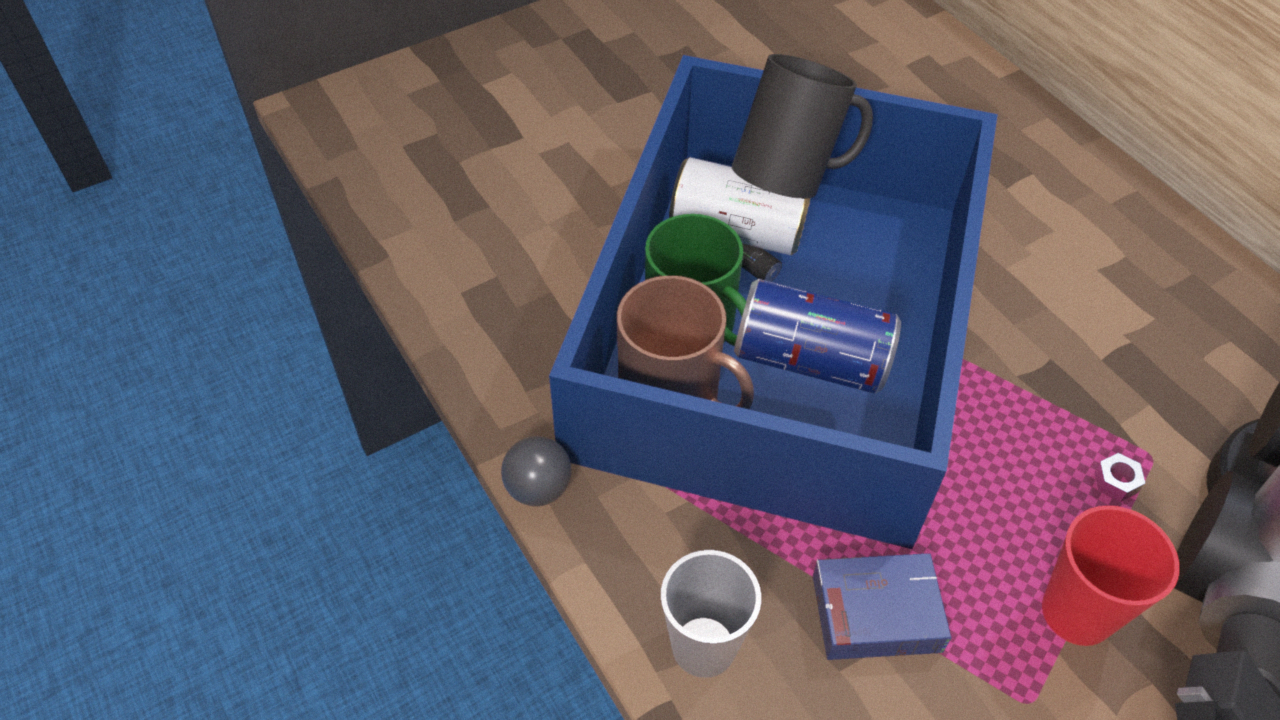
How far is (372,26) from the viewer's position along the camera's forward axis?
4.035ft

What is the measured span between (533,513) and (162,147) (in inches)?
64.86

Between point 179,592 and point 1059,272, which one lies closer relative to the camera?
point 1059,272

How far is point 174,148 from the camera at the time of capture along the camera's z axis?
2209 millimetres

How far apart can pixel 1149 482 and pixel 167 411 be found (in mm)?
1499

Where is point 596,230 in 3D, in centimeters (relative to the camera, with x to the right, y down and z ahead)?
(-4.3, -12.8, 110.4)

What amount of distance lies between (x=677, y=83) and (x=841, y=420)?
0.353 m

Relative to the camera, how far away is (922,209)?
1.121 m

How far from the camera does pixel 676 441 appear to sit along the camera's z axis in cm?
87.0

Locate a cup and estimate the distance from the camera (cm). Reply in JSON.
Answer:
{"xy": [709, 610], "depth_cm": 84.6}

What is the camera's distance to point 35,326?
1937 mm

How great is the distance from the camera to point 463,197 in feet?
3.708

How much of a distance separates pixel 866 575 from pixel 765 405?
0.615 feet

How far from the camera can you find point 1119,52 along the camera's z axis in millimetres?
1181

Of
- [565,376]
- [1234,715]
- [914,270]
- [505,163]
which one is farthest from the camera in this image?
[505,163]

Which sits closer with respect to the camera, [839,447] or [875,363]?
[839,447]

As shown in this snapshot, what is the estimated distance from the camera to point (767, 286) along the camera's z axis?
2.922 ft

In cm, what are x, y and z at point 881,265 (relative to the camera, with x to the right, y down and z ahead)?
(23.2, -9.1, 107.5)

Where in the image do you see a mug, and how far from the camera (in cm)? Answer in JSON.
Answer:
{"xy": [676, 331], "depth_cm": 96.8}
